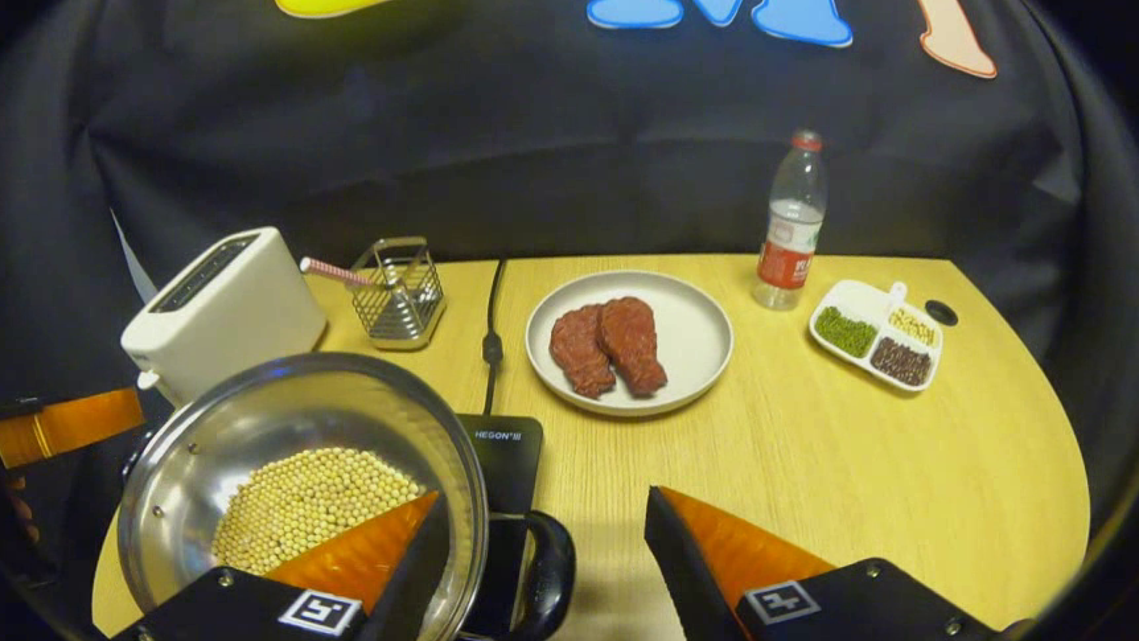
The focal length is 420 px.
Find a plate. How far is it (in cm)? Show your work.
Location: (695, 328)
Endpoints: (525, 343), (732, 343)
Size in pixels = 732 - 525 = 207 px
Real size ~ 21.2 cm
Distance = focal length * real size / size in pixels = 420 * 21.2 / 207 = 43.0 cm
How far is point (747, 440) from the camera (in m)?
0.32
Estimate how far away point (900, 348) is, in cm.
33.7
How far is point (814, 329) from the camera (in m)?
0.39
